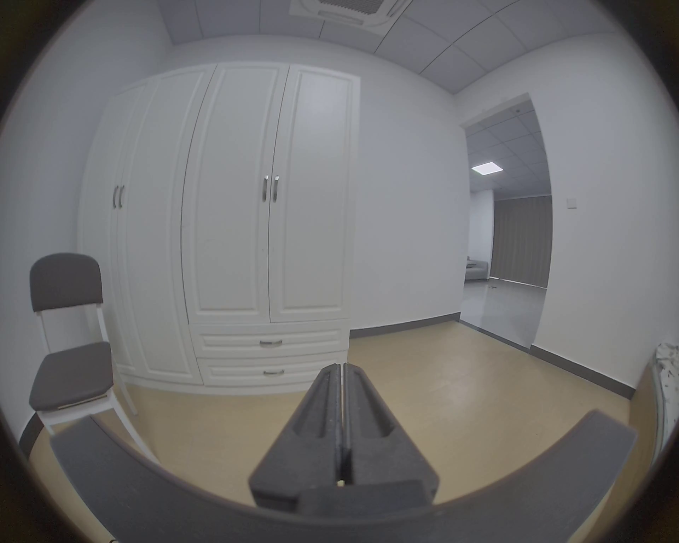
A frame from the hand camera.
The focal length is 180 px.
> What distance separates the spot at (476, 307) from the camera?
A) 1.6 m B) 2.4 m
B)
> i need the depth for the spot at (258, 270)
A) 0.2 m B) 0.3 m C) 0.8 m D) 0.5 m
C)
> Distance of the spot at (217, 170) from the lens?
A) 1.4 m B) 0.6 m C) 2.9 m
B)
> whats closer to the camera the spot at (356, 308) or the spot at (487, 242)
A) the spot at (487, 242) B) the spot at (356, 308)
B)
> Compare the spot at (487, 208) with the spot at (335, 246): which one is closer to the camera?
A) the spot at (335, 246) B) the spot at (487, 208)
A)
